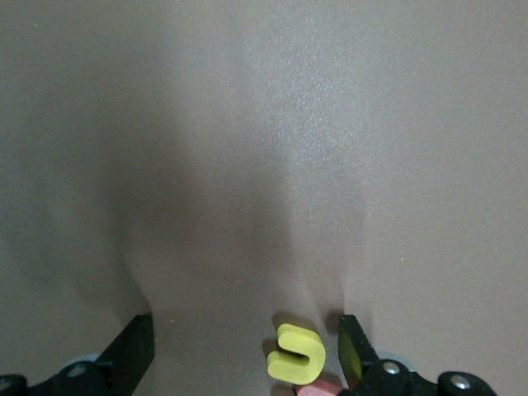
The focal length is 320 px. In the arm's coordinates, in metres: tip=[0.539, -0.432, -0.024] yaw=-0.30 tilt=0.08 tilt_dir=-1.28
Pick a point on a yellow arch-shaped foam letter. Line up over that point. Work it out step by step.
Yellow arch-shaped foam letter: pixel (299, 370)
Where the gripper would land: (246, 322)
Offset right in the picture: about 0.024 m
Offset up in the picture: about -0.011 m
Picture right, in the arm's axes = (cos(yaw), sin(yaw)) = (cos(-0.30), sin(-0.30)) = (0.955, -0.296)
Picture up, in the arm's axes = (-sin(yaw), cos(yaw)) = (0.296, 0.955)
Move = offset right * picture right + offset up * picture up = 0.024 * (0.955, -0.296) + (-0.011) * (0.296, 0.955) = (0.020, -0.018) m
Goal = tip + move = (0.539, -0.432) + (0.020, -0.018) = (0.559, -0.450) m
Length of the move = sqrt(0.020^2 + (-0.018)^2) = 0.027 m
Lined up to begin with (within 0.02 m)? 0.027 >= 0.02, so no
